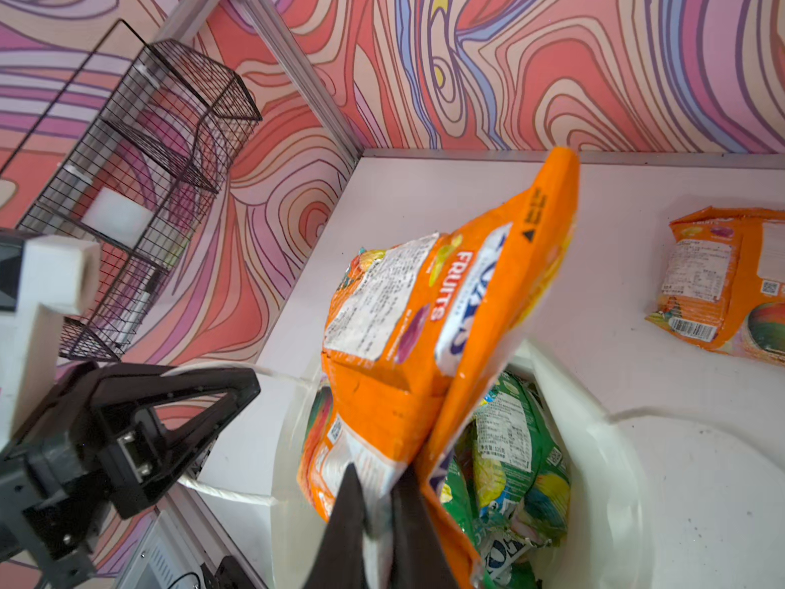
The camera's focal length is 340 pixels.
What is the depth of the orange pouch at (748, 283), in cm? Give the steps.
Physical size ≈ 14.5 cm
Edges: (732, 354), (767, 209)
Size in pixels = √((767 - 732)² + (354 - 209)²) = 149 px
Distance from the camera = focal length · physical size / size in pixels = 340 · 14.5 / 149 = 33.1 cm
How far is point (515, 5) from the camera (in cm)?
41.7
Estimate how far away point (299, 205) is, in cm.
74.3
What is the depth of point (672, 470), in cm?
32.8
